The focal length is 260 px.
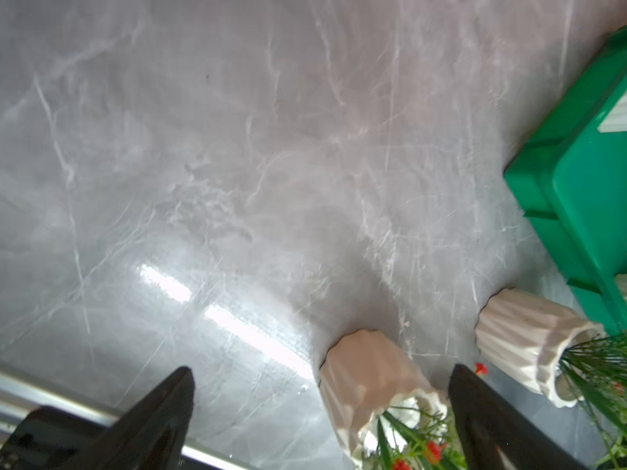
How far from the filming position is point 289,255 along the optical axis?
237 mm

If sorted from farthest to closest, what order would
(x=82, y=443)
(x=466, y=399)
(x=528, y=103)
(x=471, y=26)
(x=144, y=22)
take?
1. (x=528, y=103)
2. (x=471, y=26)
3. (x=82, y=443)
4. (x=144, y=22)
5. (x=466, y=399)

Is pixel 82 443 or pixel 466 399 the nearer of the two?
pixel 466 399

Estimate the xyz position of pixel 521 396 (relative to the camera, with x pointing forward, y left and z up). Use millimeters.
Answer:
(356, -289, -210)

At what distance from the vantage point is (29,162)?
181 millimetres

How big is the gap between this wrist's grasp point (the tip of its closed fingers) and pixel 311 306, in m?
0.156

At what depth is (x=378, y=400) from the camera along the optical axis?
19.7cm

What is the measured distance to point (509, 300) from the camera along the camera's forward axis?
291 millimetres

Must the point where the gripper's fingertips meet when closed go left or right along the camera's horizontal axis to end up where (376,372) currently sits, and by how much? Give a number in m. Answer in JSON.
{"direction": "right", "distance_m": 0.048}

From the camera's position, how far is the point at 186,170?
20.5 centimetres

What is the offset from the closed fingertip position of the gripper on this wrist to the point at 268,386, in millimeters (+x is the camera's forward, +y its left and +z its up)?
(159, 46, -86)

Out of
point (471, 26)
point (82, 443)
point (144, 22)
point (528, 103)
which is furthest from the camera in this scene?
point (528, 103)

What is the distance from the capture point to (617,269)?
358 millimetres

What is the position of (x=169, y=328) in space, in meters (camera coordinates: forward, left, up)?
(0.223, 0.118, -0.072)

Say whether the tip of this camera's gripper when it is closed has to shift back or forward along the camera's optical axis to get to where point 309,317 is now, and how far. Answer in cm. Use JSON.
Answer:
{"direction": "forward", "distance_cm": 15.7}

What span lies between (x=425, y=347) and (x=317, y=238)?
0.180 metres

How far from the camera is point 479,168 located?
0.271m

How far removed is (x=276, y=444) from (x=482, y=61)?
1.349 ft

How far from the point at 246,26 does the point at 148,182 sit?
131mm

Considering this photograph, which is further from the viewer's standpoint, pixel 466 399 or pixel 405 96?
pixel 405 96

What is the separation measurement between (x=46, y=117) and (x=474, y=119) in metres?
0.350

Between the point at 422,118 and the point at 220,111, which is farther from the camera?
the point at 422,118

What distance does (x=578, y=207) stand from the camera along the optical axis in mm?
317

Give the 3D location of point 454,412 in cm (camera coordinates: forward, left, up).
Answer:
(9.3, -5.0, -5.9)

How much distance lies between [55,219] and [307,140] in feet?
0.616

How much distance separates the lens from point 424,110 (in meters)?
0.244

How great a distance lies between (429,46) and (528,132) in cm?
15.0
